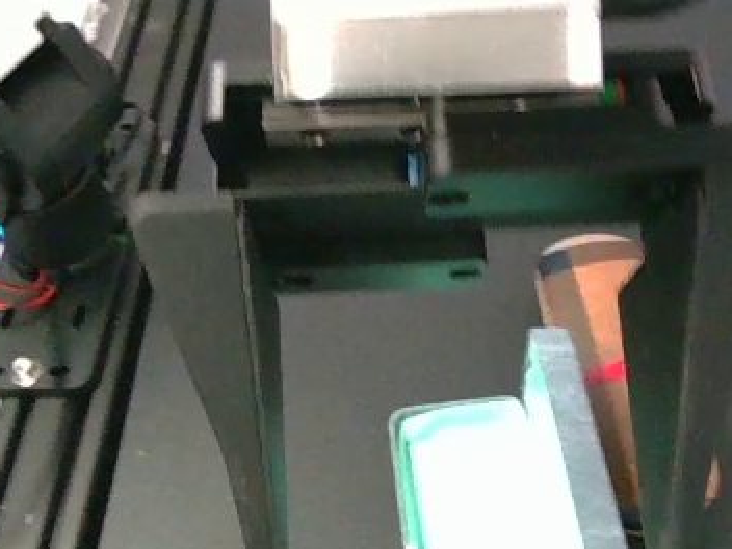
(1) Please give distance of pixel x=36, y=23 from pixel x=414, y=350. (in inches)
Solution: I'd say 10 inches.
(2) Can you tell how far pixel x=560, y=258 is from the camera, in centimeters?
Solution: 48 centimeters.
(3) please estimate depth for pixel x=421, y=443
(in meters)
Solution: Around 0.45 meters.
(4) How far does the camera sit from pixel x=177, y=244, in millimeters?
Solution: Depth: 161 millimeters.
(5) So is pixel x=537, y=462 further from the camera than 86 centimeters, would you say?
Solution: Nope
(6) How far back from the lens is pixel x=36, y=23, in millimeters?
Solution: Looks like 419 millimeters.
